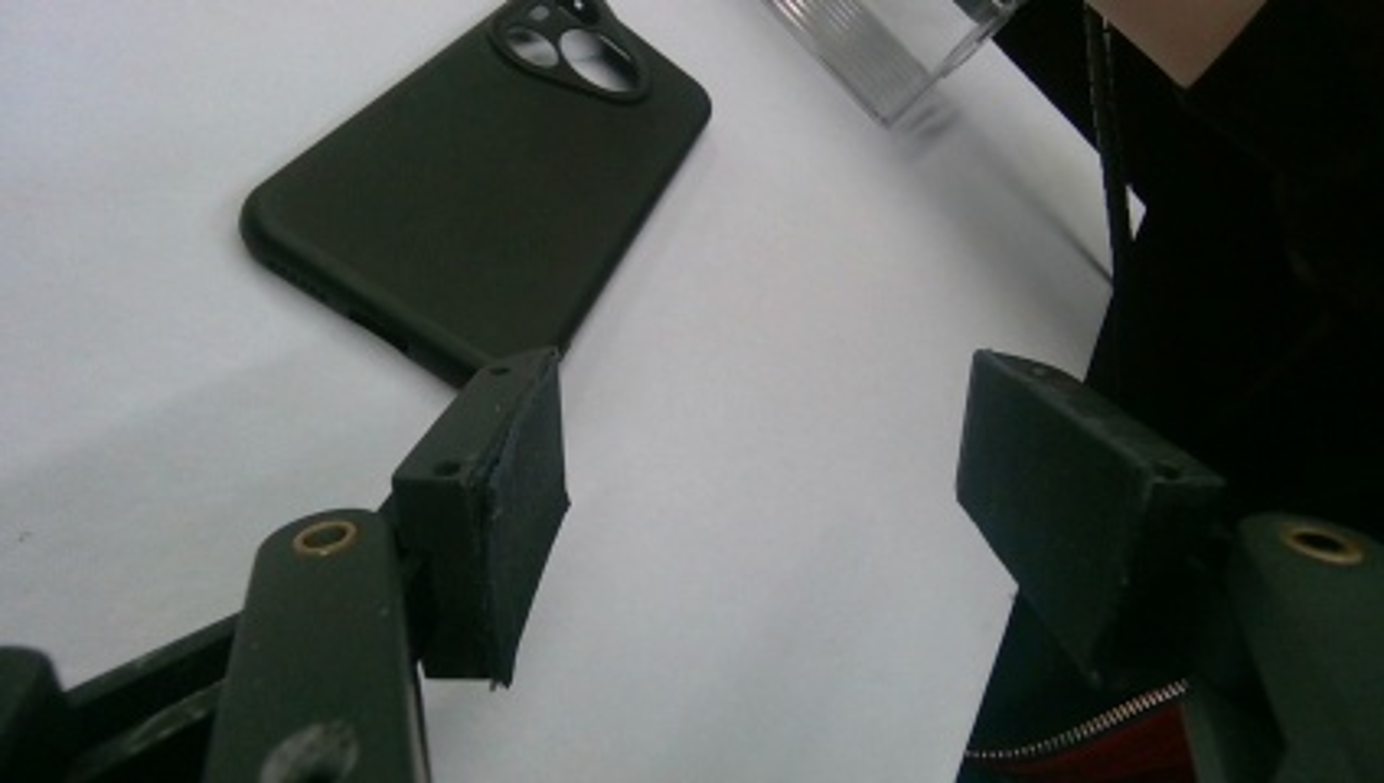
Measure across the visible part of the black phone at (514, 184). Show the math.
Real span ≈ 7.6 cm
Edge pixels: (377, 98), (623, 253)
Span in pixels = √((623 - 377)² + (253 - 98)²) = 291 px
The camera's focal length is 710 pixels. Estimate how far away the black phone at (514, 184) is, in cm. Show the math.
Distance = focal length · real span / span in pixels = 710 · 7.6 / 291 = 18.5 cm
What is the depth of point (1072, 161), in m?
0.47
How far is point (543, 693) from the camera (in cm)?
14.9
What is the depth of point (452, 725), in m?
0.14
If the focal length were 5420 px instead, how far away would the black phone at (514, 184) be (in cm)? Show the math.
Distance = focal length · real span / span in pixels = 5420 · 7.6 / 291 = 141.6 cm
